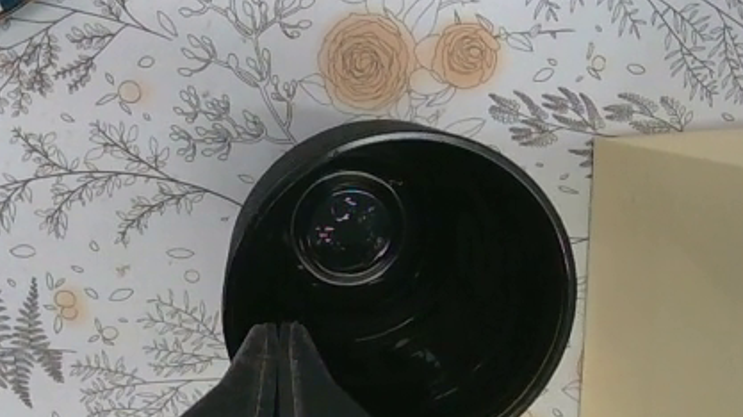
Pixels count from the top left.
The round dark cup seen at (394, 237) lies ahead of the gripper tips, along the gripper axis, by 8.9 cm.
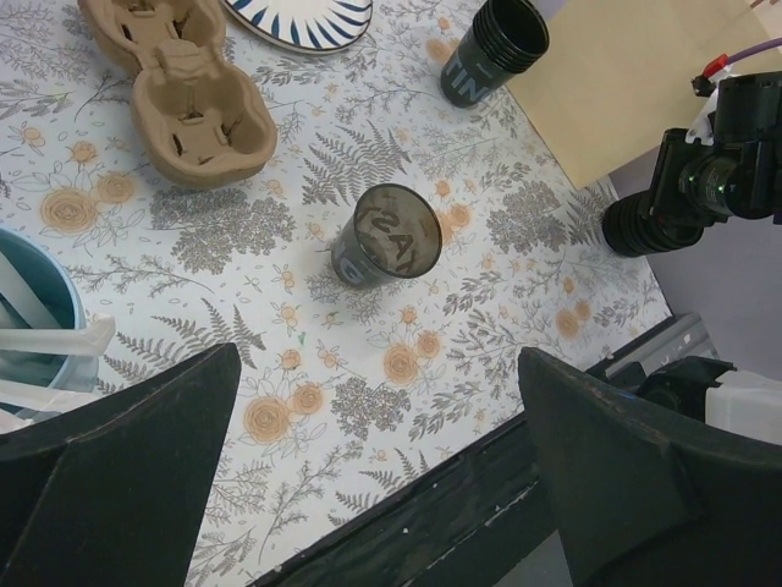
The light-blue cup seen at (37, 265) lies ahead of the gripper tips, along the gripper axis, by 9.3 cm.
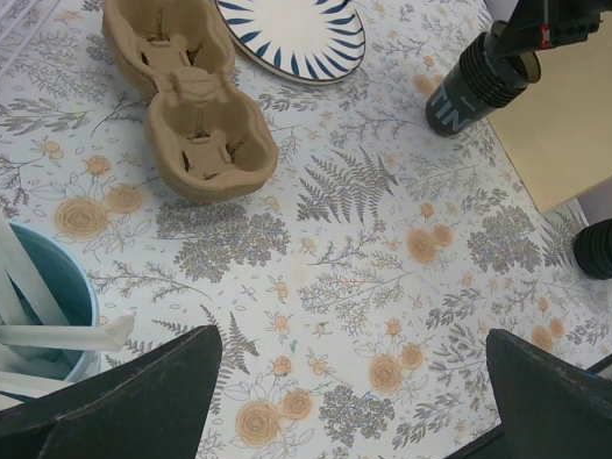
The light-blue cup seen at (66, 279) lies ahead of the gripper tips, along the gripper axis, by 8.8 cm.
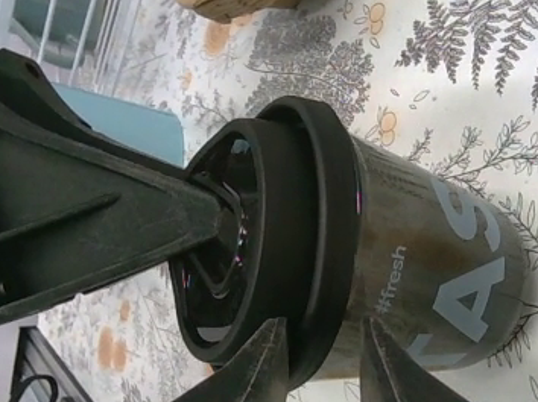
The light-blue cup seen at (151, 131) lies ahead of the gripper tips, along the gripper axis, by 28.0 cm.
